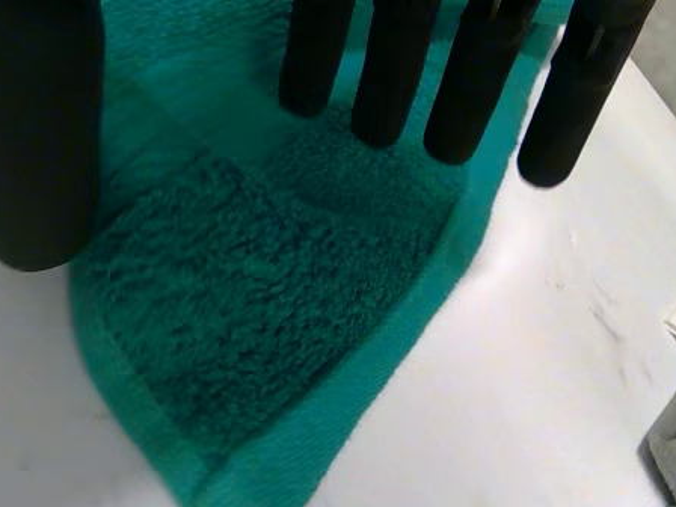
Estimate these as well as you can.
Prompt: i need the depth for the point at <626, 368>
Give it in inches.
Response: 8.8 in

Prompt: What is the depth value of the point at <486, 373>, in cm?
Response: 17.0 cm

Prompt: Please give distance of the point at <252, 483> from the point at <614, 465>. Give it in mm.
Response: 130 mm

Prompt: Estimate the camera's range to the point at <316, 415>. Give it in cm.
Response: 12.4 cm

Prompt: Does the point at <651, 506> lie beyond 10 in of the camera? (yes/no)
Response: no

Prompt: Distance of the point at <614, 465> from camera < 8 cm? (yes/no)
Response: no

